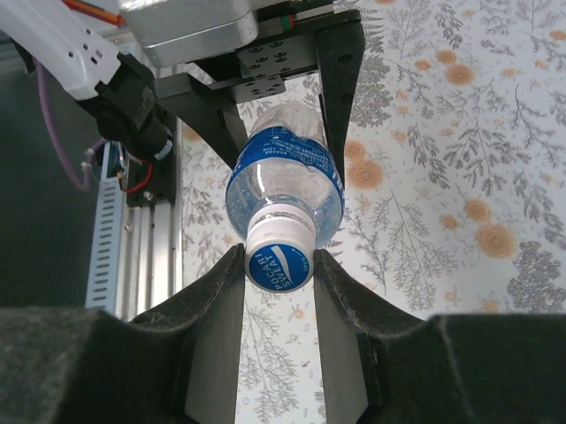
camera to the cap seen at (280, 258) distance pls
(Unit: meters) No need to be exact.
Close to 0.13 m.
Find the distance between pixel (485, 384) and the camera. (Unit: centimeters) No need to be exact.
I'd estimate 3 cm.
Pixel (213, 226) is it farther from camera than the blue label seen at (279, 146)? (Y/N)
Y
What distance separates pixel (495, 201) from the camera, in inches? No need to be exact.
The camera is 17 in from pixel (495, 201).
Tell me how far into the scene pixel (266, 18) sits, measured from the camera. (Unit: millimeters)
The camera is 163 mm from pixel (266, 18).
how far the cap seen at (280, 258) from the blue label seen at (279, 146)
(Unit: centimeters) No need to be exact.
Straight line: 7 cm.
